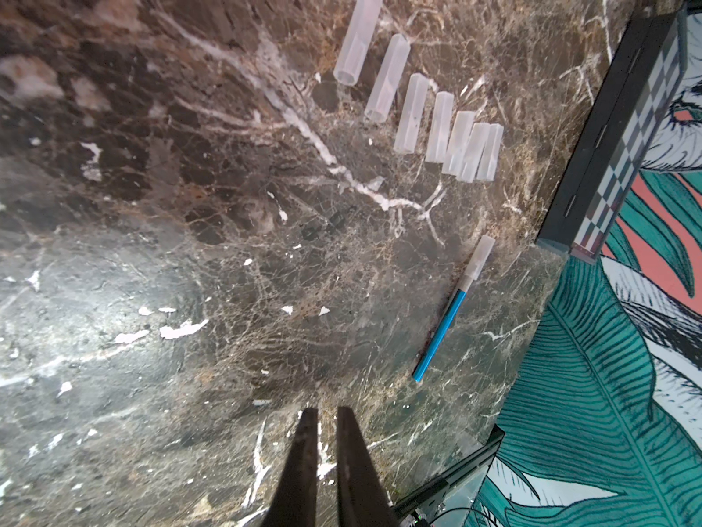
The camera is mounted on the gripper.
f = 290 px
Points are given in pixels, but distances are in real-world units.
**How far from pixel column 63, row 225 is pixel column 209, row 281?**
5.8 cm.

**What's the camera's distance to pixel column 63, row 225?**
9.8 cm.

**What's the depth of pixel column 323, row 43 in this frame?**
13.7 cm.

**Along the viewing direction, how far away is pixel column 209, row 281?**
14.0 cm.

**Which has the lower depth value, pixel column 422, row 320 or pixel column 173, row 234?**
Pixel column 173, row 234.

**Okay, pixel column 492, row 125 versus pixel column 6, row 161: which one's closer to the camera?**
Pixel column 6, row 161.

